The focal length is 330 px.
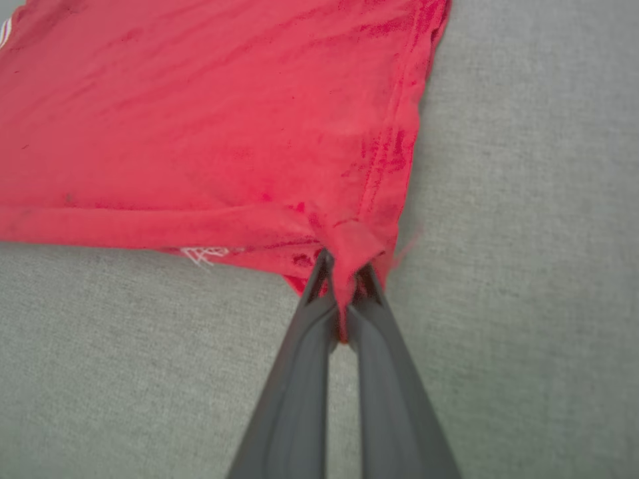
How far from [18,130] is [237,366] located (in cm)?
25.1

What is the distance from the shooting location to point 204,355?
0.162 meters

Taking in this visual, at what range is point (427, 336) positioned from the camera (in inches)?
5.51

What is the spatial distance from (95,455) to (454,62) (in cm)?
28.8

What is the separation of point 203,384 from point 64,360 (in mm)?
88

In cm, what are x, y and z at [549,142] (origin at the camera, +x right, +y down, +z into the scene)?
(11.6, -4.9, 15.6)

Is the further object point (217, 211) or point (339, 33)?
point (339, 33)

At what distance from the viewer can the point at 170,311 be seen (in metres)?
0.174

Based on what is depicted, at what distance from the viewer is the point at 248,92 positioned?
20.6 centimetres

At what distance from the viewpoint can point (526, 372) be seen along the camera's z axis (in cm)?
12.7

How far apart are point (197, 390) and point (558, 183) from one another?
0.655 ft

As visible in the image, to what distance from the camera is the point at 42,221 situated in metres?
0.202

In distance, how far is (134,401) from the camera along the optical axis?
0.166 metres

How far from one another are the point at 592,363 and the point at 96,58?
0.374 meters

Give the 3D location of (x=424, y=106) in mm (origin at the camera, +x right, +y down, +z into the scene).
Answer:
(59, -75, 179)

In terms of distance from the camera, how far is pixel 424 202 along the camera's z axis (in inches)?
6.24

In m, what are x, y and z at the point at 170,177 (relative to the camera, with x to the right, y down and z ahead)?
(-0.086, -0.036, 0.193)

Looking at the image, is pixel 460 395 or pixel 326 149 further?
pixel 326 149

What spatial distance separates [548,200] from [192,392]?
192 millimetres

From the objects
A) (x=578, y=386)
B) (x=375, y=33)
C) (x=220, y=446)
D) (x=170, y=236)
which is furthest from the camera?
(x=375, y=33)

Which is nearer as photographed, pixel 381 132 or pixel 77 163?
pixel 381 132

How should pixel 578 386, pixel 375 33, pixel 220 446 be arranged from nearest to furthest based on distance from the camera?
pixel 578 386
pixel 220 446
pixel 375 33

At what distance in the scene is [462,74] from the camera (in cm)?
18.3
